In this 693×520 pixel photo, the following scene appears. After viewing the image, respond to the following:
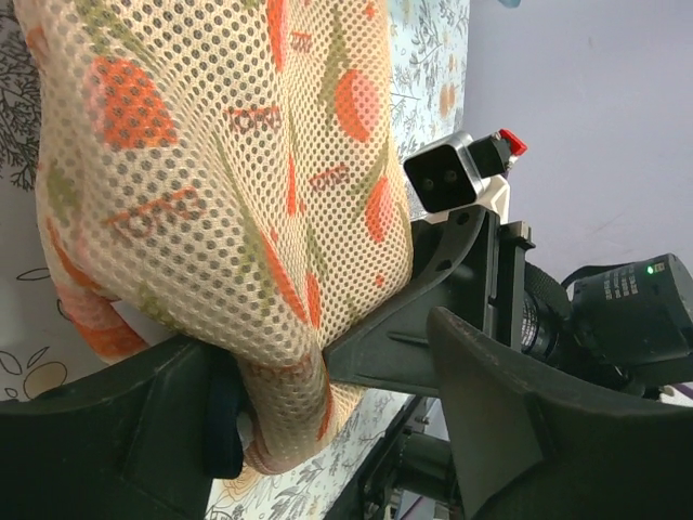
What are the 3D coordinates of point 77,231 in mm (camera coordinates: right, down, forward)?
(-58, -7, 94)

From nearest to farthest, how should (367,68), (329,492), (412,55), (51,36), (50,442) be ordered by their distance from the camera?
(50,442)
(51,36)
(367,68)
(329,492)
(412,55)

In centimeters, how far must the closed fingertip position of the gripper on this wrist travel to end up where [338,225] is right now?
3.4

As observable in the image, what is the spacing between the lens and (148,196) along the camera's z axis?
3.63 inches

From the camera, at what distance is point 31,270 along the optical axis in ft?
0.41

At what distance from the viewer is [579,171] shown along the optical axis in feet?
1.91

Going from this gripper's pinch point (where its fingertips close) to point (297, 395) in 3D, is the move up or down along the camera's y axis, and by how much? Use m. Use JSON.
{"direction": "down", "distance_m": 0.021}

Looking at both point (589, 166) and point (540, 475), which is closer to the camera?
point (540, 475)

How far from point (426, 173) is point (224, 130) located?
0.627ft

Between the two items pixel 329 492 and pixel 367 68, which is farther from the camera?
pixel 329 492

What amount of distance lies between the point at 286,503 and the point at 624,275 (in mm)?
249

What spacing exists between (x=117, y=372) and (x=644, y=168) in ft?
2.16

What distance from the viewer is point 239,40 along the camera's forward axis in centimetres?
10.5

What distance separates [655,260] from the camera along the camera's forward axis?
0.782ft

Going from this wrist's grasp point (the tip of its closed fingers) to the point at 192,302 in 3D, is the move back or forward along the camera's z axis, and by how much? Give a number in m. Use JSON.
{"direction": "back", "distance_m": 0.048}

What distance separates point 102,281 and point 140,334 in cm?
2.6

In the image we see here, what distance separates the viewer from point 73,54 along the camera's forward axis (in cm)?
8.6

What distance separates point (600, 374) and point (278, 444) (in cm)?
22.0

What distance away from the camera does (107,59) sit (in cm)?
8.8

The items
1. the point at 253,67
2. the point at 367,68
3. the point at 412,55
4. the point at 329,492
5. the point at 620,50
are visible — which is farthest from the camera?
the point at 620,50

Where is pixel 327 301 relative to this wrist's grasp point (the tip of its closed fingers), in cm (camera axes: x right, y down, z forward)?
(-0.3, -0.3, 1.6)

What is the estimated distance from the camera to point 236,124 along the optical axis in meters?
0.11

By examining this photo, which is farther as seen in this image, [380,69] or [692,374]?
[692,374]

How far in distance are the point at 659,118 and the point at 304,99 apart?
0.58 metres

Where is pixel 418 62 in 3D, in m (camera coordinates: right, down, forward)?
(0.078, -0.195, 0.409)

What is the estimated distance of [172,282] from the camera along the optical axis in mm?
98

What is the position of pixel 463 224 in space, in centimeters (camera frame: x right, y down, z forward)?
(6.5, -2.0, 22.0)
